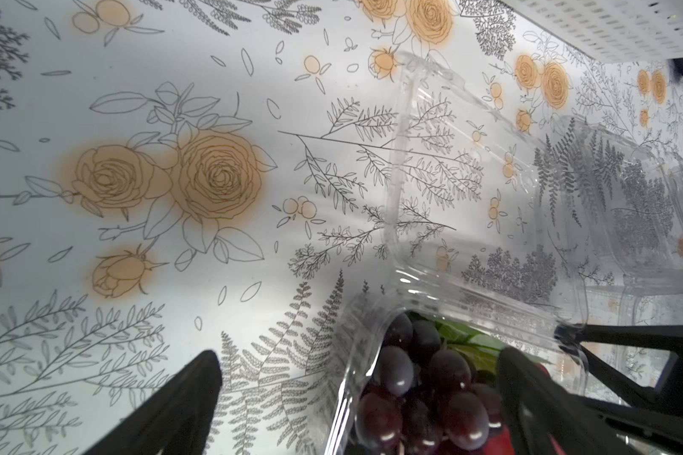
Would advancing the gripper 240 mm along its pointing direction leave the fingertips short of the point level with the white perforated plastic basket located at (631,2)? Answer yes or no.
no
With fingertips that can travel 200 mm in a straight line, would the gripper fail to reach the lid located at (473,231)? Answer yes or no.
no
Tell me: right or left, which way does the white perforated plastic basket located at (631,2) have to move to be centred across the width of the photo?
left
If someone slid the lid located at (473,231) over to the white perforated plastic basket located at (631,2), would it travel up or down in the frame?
up
